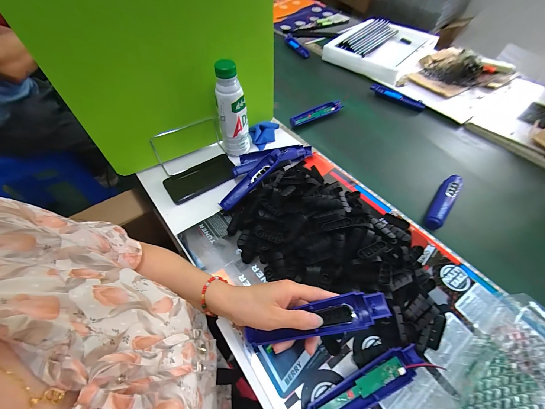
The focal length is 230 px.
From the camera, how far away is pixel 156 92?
0.393 meters

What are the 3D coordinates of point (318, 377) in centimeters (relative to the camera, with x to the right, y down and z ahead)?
(6.2, 23.5, 31.8)

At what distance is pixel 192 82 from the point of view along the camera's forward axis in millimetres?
423

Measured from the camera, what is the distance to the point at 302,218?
40.4 centimetres

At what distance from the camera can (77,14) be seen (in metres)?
0.257

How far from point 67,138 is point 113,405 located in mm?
1127

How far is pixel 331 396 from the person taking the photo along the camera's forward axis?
11.72 inches

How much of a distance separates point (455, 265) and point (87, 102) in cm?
67.2

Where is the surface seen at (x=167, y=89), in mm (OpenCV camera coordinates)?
(-179, -196, 400)

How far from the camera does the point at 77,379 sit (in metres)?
0.157

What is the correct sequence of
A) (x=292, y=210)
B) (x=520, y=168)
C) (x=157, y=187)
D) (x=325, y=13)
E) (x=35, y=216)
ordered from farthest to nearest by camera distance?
(x=325, y=13)
(x=520, y=168)
(x=157, y=187)
(x=292, y=210)
(x=35, y=216)

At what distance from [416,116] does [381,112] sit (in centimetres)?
10.8

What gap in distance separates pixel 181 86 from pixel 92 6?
7.01 inches

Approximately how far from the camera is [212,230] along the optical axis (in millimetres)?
456

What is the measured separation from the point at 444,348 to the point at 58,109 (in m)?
1.326

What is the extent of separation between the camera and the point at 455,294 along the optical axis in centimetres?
38.7

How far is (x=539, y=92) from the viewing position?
0.864 metres

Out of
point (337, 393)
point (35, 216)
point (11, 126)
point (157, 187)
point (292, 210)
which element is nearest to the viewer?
point (35, 216)

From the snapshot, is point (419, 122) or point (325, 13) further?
point (325, 13)

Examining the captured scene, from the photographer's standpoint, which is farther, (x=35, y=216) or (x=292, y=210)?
(x=292, y=210)

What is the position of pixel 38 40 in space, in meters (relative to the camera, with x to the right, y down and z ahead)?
(-0.299, -0.209, 0.299)

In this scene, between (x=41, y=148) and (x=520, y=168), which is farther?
(x=41, y=148)

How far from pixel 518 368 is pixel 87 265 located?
55.0 centimetres
